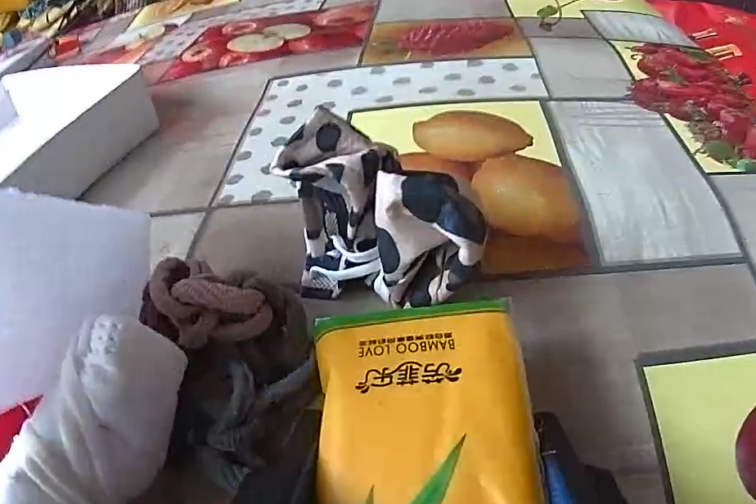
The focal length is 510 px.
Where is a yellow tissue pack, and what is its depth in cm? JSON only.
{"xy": [427, 443], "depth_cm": 9.6}
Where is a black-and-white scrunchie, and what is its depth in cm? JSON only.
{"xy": [386, 214], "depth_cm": 12.5}
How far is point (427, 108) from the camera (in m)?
0.24
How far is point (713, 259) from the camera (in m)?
0.16
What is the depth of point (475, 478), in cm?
9.2
